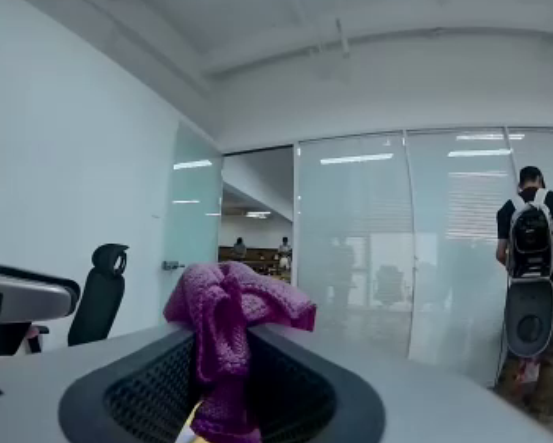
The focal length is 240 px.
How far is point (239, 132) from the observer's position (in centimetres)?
264.7

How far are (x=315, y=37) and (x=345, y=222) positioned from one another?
1.935 m

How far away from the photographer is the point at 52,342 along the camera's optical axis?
0.951 meters

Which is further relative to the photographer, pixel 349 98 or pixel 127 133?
pixel 349 98

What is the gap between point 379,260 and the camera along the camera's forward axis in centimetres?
207.6

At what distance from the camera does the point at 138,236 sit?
1594mm

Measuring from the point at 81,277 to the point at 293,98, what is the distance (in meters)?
2.584

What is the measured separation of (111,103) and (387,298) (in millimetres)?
2706

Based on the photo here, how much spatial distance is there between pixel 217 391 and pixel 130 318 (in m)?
1.823

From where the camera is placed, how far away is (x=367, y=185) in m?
2.187

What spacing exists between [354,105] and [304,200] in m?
1.100

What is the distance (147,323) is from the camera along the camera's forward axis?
1.593 metres

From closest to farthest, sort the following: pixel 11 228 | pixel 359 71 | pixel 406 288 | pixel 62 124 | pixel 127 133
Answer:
1. pixel 11 228
2. pixel 62 124
3. pixel 127 133
4. pixel 406 288
5. pixel 359 71

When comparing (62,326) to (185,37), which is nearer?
(62,326)

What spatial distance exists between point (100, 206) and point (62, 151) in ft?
1.431

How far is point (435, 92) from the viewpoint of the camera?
2.043 metres

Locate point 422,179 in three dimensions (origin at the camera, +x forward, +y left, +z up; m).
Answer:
(2.044, -1.325, 0.358)

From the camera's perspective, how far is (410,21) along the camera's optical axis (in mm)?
1875

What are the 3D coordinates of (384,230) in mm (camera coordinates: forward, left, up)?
(2096, -960, -81)

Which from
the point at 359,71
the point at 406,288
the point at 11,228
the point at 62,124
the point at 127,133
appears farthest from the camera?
the point at 359,71

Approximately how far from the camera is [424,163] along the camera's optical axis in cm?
205.2

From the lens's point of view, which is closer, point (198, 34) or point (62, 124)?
point (62, 124)

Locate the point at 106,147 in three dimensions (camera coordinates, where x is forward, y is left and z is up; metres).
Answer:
(1.331, 1.149, 0.507)
